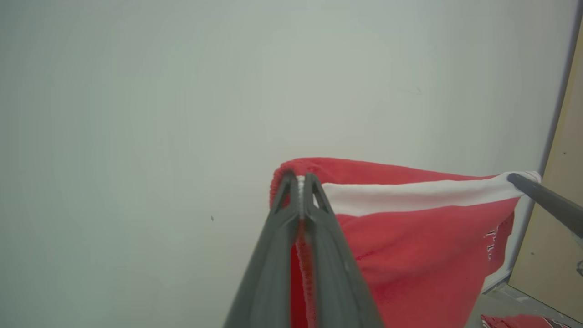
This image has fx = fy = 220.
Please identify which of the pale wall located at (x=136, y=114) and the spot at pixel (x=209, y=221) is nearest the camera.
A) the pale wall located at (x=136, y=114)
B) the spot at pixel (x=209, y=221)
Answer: A)
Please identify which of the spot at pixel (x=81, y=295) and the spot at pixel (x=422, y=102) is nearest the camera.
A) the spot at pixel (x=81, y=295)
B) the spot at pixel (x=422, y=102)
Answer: A)
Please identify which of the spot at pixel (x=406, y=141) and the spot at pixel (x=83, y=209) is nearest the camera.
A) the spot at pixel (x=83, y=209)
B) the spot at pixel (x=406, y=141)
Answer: A)
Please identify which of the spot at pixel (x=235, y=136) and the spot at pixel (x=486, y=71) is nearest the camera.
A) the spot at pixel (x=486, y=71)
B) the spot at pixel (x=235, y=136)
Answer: B)
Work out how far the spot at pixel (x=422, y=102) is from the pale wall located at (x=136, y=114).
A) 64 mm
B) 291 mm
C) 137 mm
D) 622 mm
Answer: D)
